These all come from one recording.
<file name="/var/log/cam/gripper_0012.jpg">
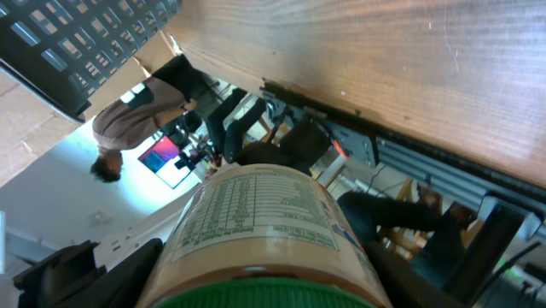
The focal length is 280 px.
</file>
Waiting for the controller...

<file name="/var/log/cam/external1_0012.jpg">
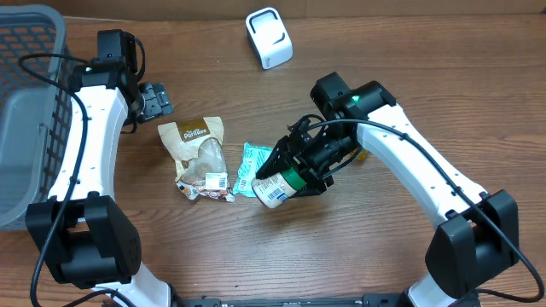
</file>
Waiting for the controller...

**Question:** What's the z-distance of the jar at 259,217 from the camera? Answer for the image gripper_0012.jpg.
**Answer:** It's about 76 mm away.

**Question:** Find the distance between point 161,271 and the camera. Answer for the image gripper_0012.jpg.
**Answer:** It's roughly 68 mm from the lens.

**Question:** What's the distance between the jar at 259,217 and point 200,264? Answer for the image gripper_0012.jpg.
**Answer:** I get 20 mm.

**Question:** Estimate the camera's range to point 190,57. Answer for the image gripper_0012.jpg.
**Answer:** I'd say 796 mm.

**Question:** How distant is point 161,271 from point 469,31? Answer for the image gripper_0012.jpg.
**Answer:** Just about 245 mm.

